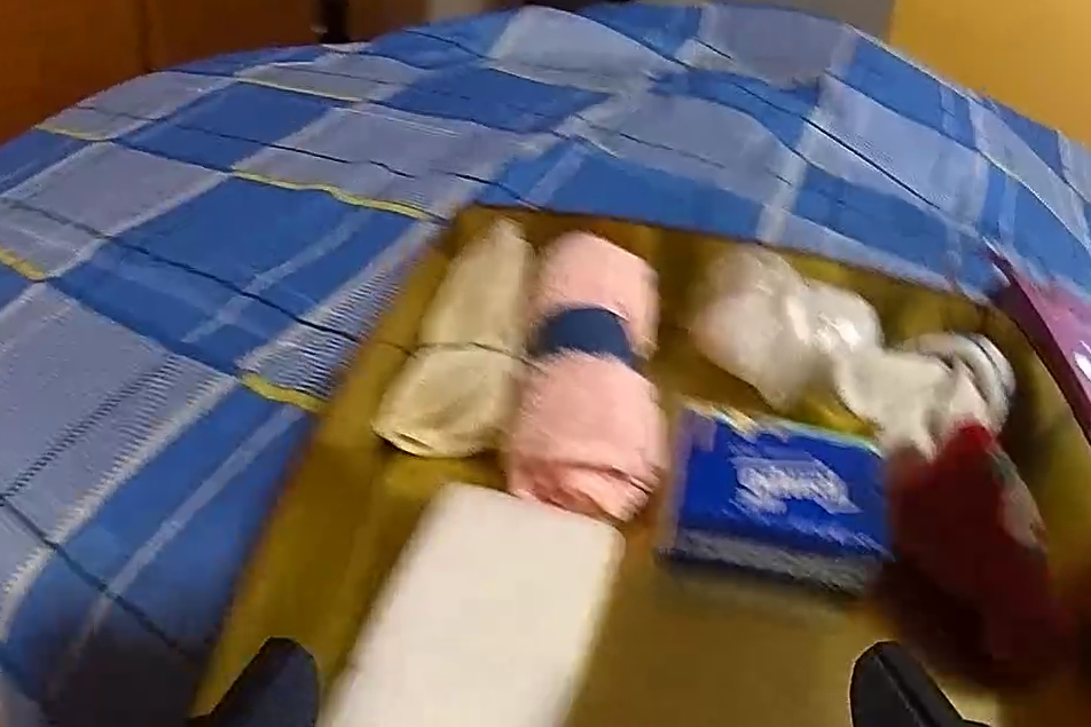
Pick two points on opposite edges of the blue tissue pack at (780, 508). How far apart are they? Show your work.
Actual size ≈ 5.5 cm
Edges: (768, 580), (795, 425)
Size in the image = √((795 − 768)² + (580 − 425)²) = 157 px
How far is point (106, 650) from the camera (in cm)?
18.3
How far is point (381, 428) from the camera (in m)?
0.24
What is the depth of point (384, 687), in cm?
17.3
